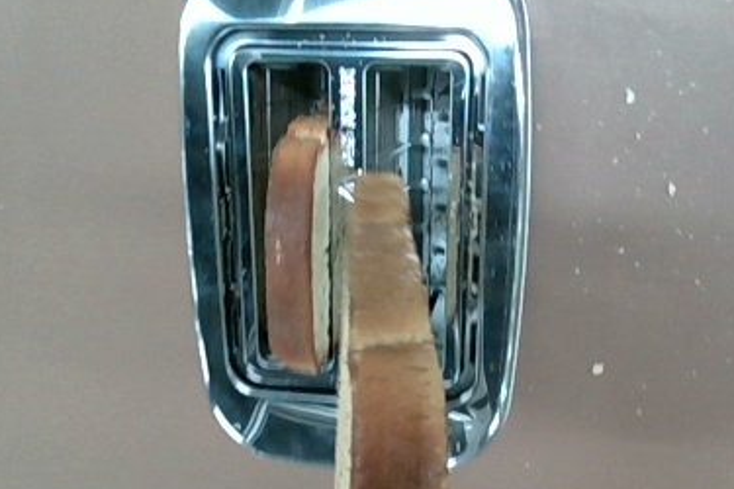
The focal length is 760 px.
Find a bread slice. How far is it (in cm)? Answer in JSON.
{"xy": [296, 223], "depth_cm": 29.3}
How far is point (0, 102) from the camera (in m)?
0.521
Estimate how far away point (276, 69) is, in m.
0.324
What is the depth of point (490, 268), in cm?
33.2
